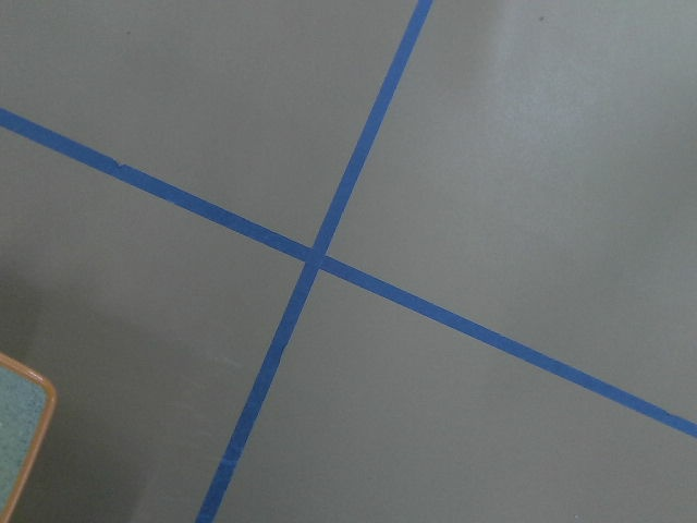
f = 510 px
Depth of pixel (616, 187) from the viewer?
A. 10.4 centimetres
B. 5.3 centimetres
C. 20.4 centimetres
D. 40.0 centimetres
D
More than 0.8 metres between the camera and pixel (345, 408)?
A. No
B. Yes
A
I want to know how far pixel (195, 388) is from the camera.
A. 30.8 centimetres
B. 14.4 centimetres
A
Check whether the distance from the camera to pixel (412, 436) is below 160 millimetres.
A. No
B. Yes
A
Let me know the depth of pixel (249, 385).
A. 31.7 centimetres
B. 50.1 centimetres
A
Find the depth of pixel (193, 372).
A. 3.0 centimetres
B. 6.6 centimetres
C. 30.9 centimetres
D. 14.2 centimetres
C
